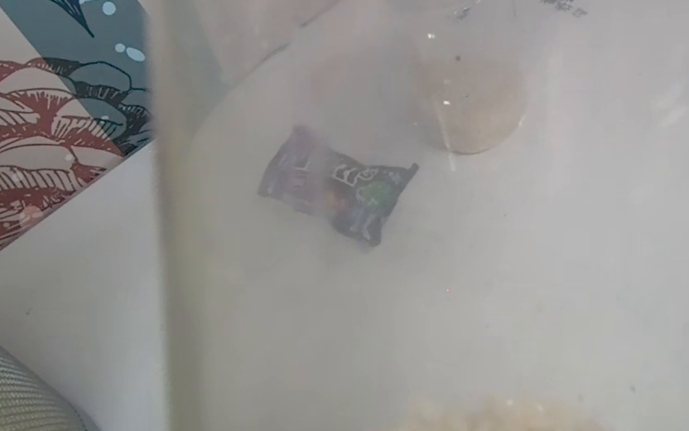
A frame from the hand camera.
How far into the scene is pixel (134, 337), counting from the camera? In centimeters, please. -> about 38.9 cm
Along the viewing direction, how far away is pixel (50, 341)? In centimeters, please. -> about 41.4 cm
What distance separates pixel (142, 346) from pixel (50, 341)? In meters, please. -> about 0.072 m
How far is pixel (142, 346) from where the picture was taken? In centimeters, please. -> about 38.3 cm
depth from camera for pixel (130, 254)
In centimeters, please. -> about 44.0 cm
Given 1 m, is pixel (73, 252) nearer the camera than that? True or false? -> true
